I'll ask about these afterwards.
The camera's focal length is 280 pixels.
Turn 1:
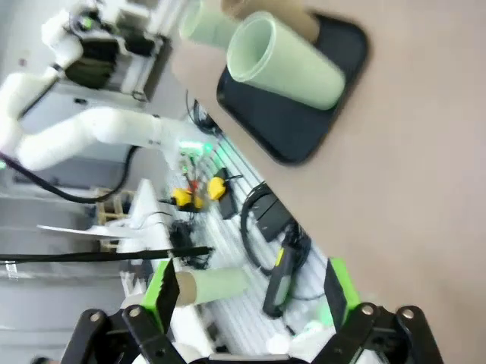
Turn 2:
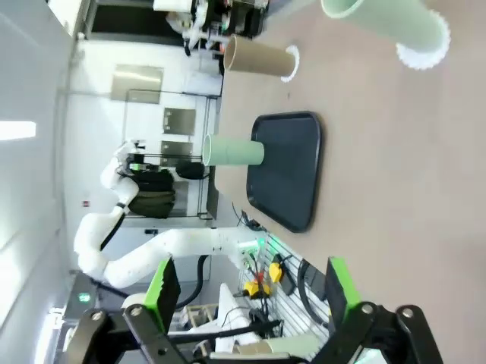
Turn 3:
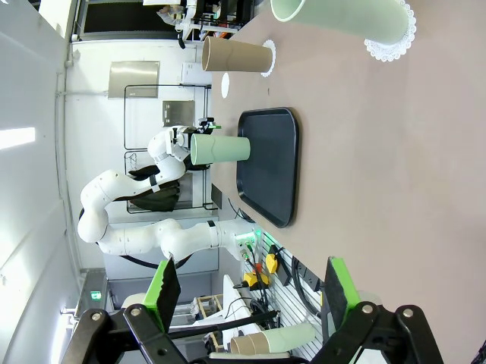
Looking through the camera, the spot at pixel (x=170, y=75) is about 404 cm away.
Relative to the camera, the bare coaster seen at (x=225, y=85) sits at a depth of 97 cm.
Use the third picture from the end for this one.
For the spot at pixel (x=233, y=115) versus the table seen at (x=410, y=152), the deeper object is the spot at pixel (x=233, y=115).
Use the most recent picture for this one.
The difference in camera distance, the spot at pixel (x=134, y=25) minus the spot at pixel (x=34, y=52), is 150 cm.
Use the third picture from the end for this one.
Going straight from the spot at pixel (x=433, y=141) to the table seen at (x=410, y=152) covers 3 cm.
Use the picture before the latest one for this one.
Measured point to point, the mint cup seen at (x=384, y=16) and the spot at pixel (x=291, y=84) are 41 cm apart.
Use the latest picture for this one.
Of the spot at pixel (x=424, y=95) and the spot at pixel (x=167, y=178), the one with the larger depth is the spot at pixel (x=167, y=178).
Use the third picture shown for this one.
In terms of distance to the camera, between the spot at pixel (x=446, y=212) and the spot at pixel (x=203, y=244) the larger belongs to the spot at pixel (x=203, y=244).
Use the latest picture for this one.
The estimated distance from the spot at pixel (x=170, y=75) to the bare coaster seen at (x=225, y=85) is 359 cm.
